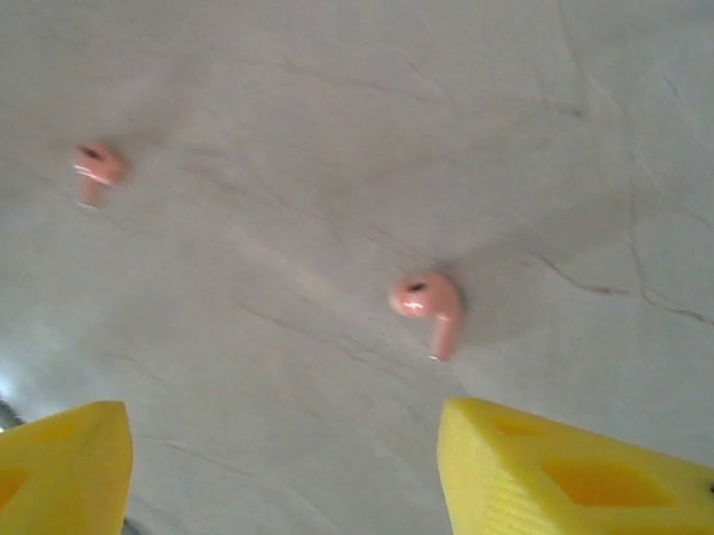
aim check on the salmon-pink earbud located at <424, 295>, tolerance 5 centimeters
Answer yes or no.
Answer:
no
Could you estimate how far the salmon-pink earbud located at <424, 295> is from the camera (centimetres)?
Answer:
about 19.1 centimeters
